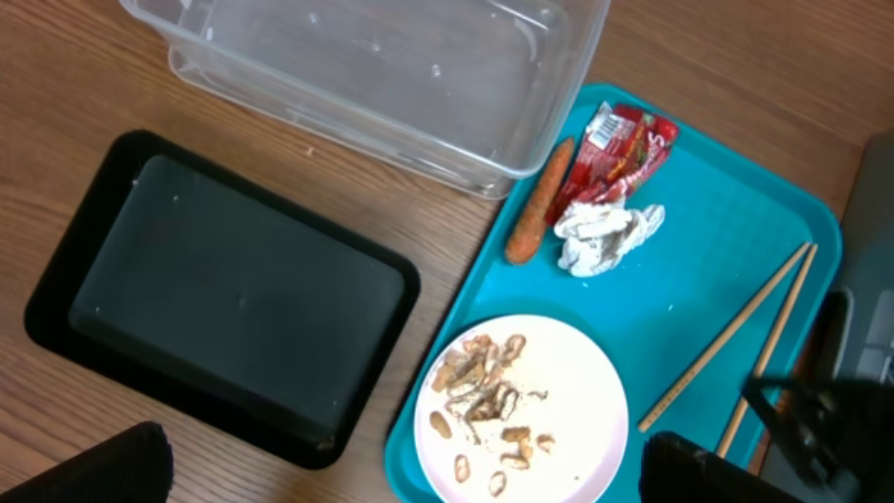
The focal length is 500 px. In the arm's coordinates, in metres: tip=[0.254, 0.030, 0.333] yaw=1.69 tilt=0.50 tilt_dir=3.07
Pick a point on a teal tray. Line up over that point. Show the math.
Teal tray: pixel (655, 307)
Going straight down, the gripper lands at: (367, 327)
Error right in the image ≈ 0.263 m
Error up in the image ≈ 0.019 m
Image right, in the arm's axes = (cos(yaw), sin(yaw)) = (cos(1.69), sin(1.69)) = (-0.119, 0.993)
Image up, in the arm's axes = (-sin(yaw), cos(yaw)) = (-0.993, -0.119)
Move = error right · image right + error up · image up = 0.263 · (-0.119, 0.993) + 0.019 · (-0.993, -0.119) = (-0.050, 0.259) m
Goal = tip + move = (0.254, 0.030) + (-0.050, 0.259) = (0.204, 0.289) m
Distance to move = √((-0.050)² + 0.259²) = 0.264 m
Lined up before moving (within 0.02 m)? 0.264 ≥ 0.02, so no
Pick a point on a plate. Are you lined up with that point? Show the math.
Plate: pixel (564, 366)
Going straight down, the gripper lands at: (367, 327)
Error right in the image ≈ 0.172 m
Error up in the image ≈ -0.033 m
Image right, in the arm's axes = (cos(yaw), sin(yaw)) = (cos(1.69), sin(1.69)) = (-0.119, 0.993)
Image up, in the arm's axes = (-sin(yaw), cos(yaw)) = (-0.993, -0.119)
Move = error right · image right + error up · image up = 0.172 · (-0.119, 0.993) + (-0.033) · (-0.993, -0.119) = (0.012, 0.175) m
Goal = tip + move = (0.254, 0.030) + (0.012, 0.175) = (0.266, 0.205) m
Distance to move = √(0.012² + 0.175²) = 0.175 m
Lined up (within 0.02 m)? 0.175 ≥ 0.02, so no
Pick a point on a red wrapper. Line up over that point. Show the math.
Red wrapper: pixel (625, 150)
Going straight down, the gripper lands at: (367, 327)
Error right in the image ≈ 0.227 m
Error up in the image ≈ 0.159 m
Image right, in the arm's axes = (cos(yaw), sin(yaw)) = (cos(1.69), sin(1.69)) = (-0.119, 0.993)
Image up, in the arm's axes = (-sin(yaw), cos(yaw)) = (-0.993, -0.119)
Move = error right · image right + error up · image up = 0.227 · (-0.119, 0.993) + 0.159 · (-0.993, -0.119) = (-0.185, 0.206) m
Goal = tip + move = (0.254, 0.030) + (-0.185, 0.206) = (0.069, 0.236) m
Distance to move = √((-0.185)² + 0.206²) = 0.277 m
Lined up before moving (within 0.02 m)? 0.277 ≥ 0.02, so no
